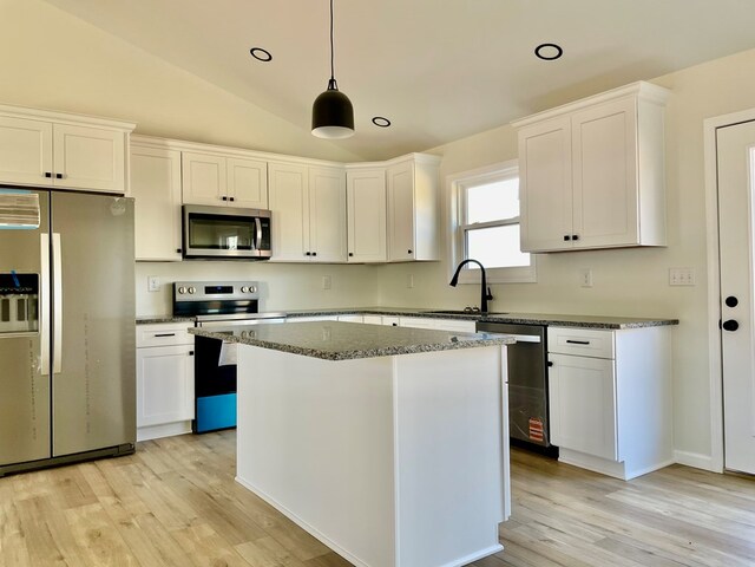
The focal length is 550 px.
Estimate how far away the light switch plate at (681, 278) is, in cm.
317.0
